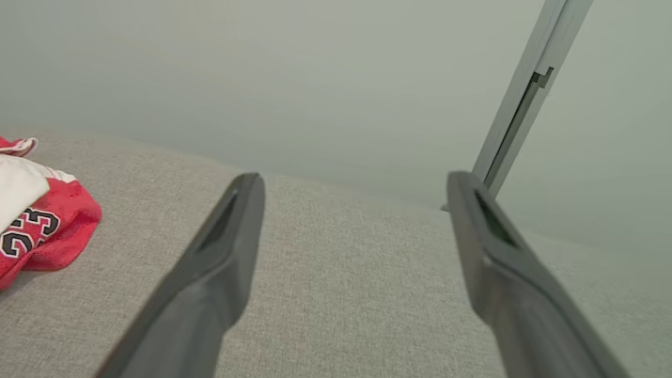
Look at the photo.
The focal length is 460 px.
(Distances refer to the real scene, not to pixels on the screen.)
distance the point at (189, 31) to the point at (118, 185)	33 centimetres
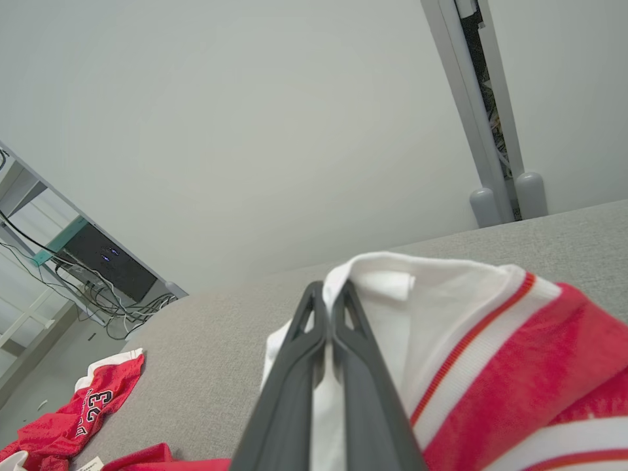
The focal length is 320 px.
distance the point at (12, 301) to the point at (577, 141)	267 centimetres
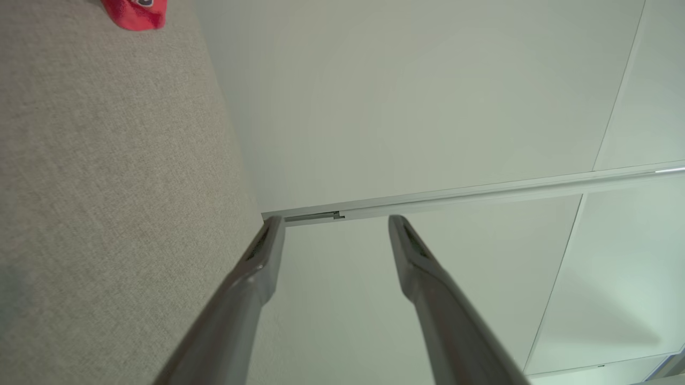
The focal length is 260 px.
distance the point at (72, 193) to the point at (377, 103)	53 centimetres
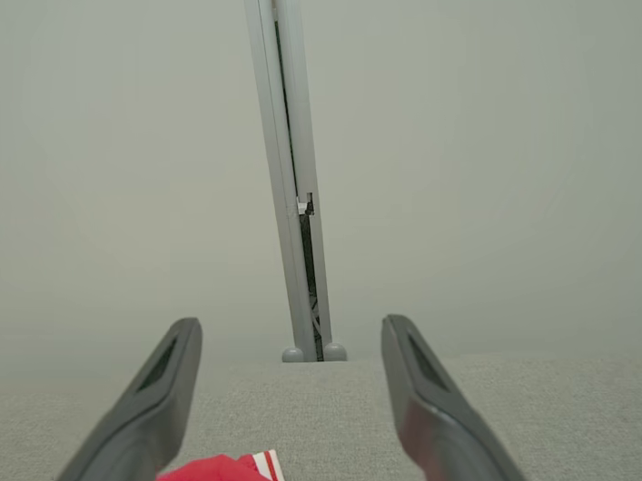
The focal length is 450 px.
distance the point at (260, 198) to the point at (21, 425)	42 centimetres
